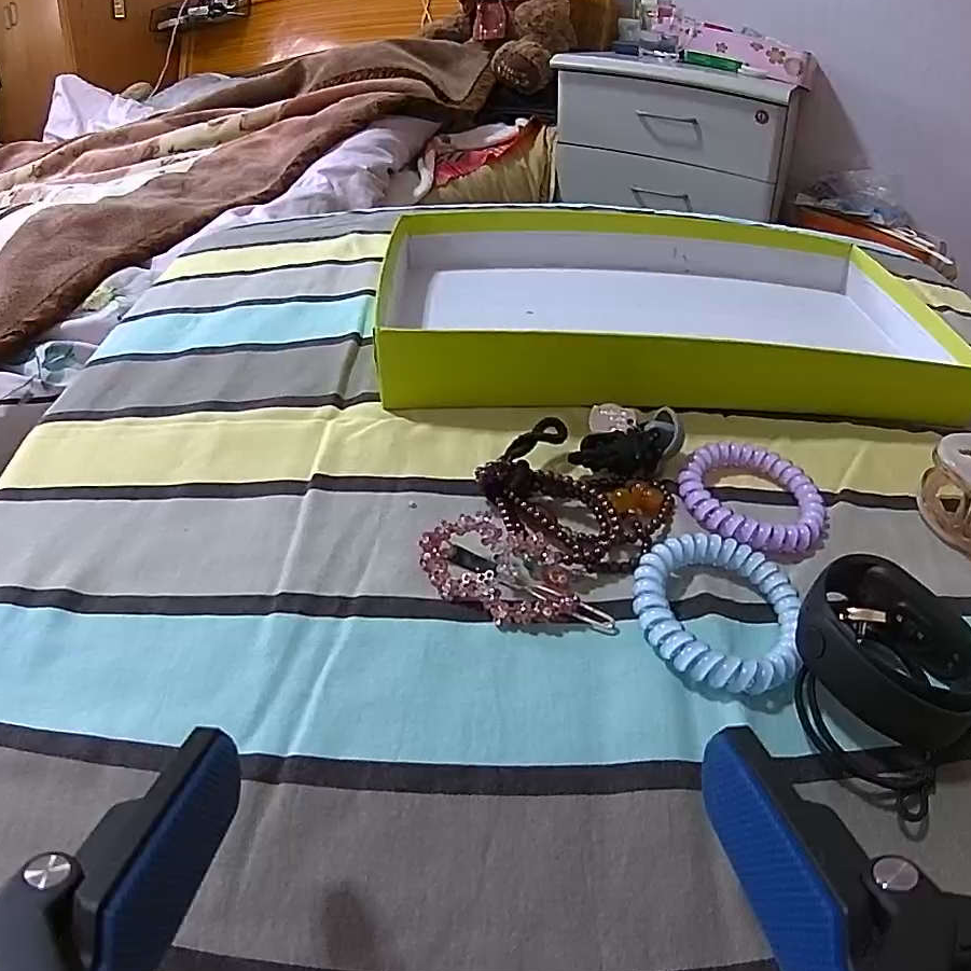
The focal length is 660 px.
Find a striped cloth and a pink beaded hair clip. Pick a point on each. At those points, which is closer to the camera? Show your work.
Striped cloth: at (468, 962), depth ≈ 11.8 cm
Pink beaded hair clip: at (516, 583), depth ≈ 19.1 cm
Depths: 11.8 < 19.1
Closer: striped cloth
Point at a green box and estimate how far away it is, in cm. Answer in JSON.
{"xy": [653, 310], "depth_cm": 30.8}
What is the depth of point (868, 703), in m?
0.14
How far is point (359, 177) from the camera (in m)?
0.70
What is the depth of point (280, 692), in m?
0.17
